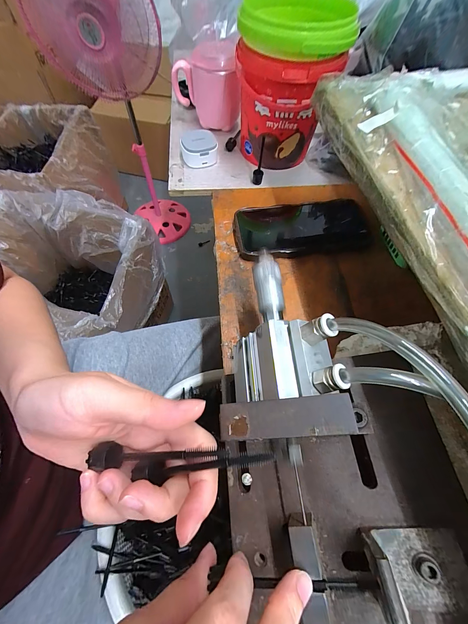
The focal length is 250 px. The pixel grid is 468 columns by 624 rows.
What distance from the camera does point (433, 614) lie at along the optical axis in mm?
138

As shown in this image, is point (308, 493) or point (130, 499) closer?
point (130, 499)

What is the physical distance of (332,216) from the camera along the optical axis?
46.8cm

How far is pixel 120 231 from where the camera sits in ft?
2.26

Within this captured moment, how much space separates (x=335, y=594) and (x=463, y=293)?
0.19 metres

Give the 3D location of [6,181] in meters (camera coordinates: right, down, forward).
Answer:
(-0.717, -0.407, 0.771)

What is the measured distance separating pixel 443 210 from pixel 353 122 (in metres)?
0.12

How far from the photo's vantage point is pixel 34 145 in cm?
97.8

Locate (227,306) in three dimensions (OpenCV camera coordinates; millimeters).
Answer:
(-9, -4, 282)

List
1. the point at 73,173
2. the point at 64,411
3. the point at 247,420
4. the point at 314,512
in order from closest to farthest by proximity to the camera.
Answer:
the point at 64,411 < the point at 247,420 < the point at 314,512 < the point at 73,173

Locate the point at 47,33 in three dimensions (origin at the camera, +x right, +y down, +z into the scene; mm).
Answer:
(-496, -731, 663)

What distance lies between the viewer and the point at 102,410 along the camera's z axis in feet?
0.39

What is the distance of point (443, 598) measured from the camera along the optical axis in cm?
13.6

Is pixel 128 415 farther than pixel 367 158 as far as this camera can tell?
No

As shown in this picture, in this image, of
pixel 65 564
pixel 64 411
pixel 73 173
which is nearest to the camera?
pixel 64 411

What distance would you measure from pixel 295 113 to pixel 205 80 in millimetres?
162

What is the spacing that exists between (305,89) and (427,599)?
44.6cm

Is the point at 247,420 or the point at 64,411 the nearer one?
the point at 64,411

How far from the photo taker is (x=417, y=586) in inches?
5.52

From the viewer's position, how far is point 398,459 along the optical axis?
17.3 centimetres

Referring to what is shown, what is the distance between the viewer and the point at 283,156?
38.2cm

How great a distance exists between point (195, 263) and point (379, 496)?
3.676ft

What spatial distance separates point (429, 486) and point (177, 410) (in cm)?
16.7
